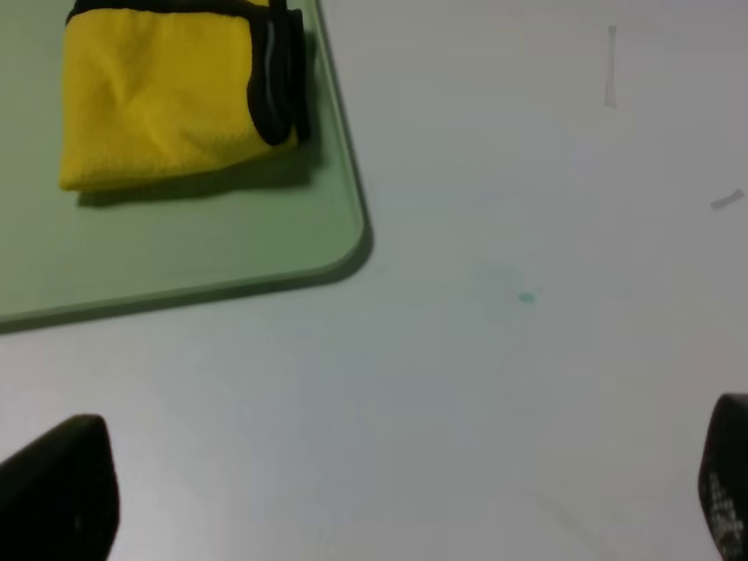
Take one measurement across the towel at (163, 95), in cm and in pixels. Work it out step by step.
Real size: about 13.6 cm
Endpoints: (63, 95), (305, 95)
Size in the image = 305 - 63 = 242 px
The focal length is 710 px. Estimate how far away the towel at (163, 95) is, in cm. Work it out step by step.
Depth = focal length * real size / size in the image = 710 * 13.6 / 242 = 39.9 cm
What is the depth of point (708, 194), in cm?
41.4
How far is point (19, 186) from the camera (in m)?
0.415
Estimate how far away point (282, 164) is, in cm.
41.8
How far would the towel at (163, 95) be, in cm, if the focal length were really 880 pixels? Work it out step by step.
Depth = focal length * real size / size in the image = 880 * 13.6 / 242 = 49.5 cm
